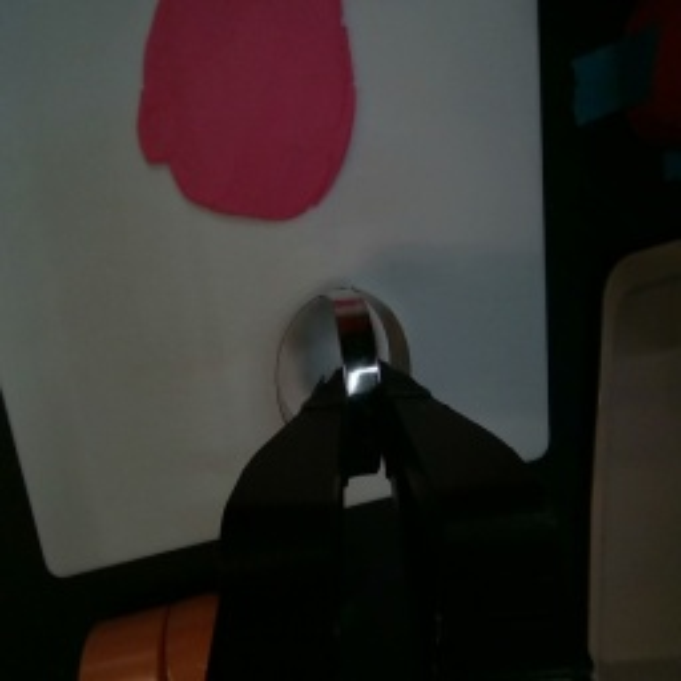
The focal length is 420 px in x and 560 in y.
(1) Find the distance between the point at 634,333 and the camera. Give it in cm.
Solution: Its depth is about 21.7 cm.
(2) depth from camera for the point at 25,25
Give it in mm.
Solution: Estimated at 173 mm.
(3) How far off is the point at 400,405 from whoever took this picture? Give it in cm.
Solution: 10.9 cm, roughly.
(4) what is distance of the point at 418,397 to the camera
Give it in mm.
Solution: Somewhere near 112 mm.
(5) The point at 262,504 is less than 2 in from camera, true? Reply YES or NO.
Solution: NO.
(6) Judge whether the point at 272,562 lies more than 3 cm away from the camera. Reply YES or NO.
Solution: YES.
